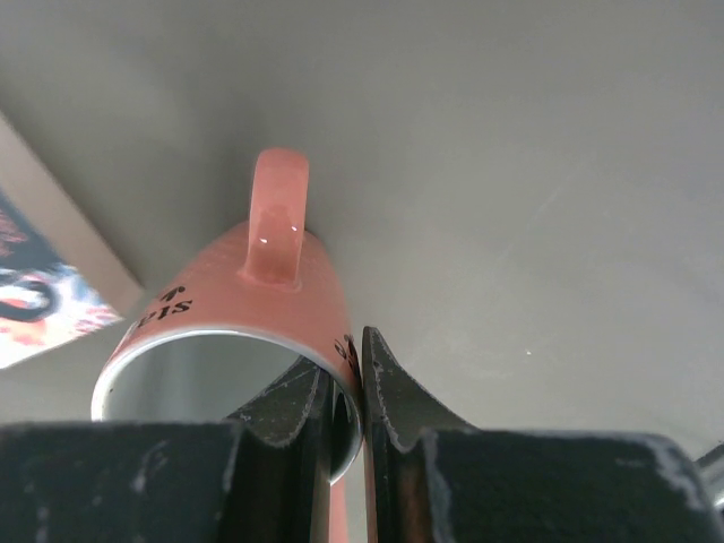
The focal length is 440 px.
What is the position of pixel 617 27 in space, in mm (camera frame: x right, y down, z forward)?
(84, -82, 144)

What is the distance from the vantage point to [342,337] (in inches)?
4.80

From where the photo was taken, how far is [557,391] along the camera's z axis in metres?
0.226

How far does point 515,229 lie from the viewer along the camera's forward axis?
0.180 meters

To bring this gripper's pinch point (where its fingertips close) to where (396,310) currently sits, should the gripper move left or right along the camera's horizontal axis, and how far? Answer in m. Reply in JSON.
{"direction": "right", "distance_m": 0.019}

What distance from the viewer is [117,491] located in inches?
1.21

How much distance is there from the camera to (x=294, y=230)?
4.65 inches

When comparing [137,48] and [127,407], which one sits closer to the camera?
[127,407]

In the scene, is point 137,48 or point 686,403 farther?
point 686,403

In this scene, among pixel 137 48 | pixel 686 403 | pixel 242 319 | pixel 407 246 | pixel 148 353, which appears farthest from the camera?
pixel 686 403

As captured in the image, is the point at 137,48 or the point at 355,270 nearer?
the point at 137,48

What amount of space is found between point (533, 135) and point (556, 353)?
0.107 m

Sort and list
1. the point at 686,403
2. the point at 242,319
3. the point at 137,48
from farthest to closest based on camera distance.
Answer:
1. the point at 686,403
2. the point at 137,48
3. the point at 242,319

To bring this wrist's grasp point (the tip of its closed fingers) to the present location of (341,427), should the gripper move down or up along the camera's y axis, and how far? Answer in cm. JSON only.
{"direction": "down", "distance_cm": 1.9}

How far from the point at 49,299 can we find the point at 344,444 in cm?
13.9

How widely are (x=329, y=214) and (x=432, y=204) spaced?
4.1cm

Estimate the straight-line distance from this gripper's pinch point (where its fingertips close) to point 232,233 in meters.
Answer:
0.057

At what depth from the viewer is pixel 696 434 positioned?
0.241m

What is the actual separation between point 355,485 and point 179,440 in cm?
26.2

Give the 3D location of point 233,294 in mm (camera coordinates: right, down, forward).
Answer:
(-32, 5, 111)

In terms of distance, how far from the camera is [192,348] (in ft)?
0.461

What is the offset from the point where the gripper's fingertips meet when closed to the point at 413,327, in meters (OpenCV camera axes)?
(0.028, 0.004, 0.057)

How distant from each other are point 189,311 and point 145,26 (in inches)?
4.14

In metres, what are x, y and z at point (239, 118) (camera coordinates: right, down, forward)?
(-0.045, -0.057, 0.161)

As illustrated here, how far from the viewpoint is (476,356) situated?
21.5cm

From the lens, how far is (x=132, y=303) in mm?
190

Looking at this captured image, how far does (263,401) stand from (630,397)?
0.216m
